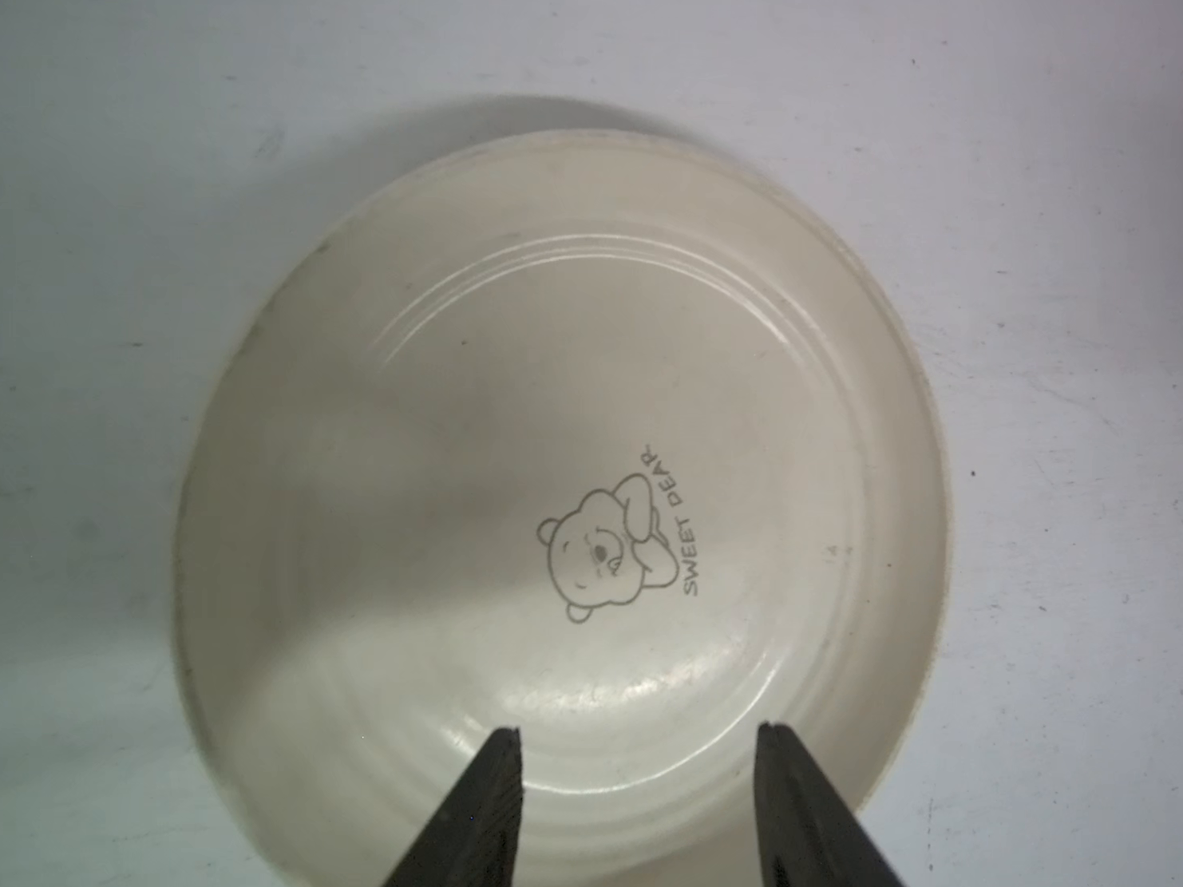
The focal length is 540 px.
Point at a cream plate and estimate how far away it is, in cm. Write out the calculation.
Pixel: (567, 496)
Edges: (181, 505), (945, 561)
Span in pixels = √((945 - 181)² + (561 - 505)²) = 766 px
Real span ≈ 22.7 cm
Depth = focal length · real span / span in pixels = 540 · 22.7 / 766 = 16.0 cm
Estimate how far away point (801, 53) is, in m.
0.175
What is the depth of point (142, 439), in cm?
12.5
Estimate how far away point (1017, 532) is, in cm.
21.0
